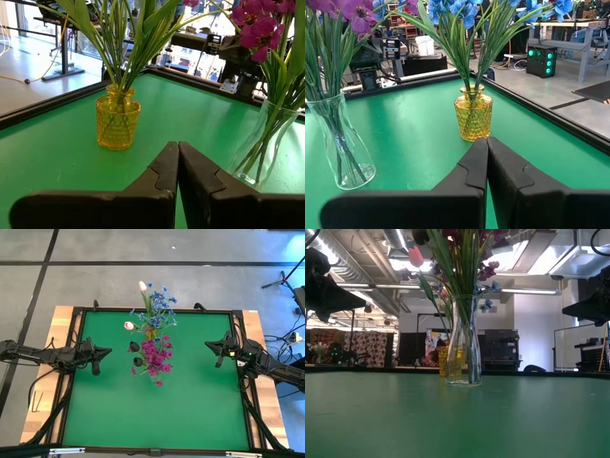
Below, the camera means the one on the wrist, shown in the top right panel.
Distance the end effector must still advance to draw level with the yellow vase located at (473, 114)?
~256 mm
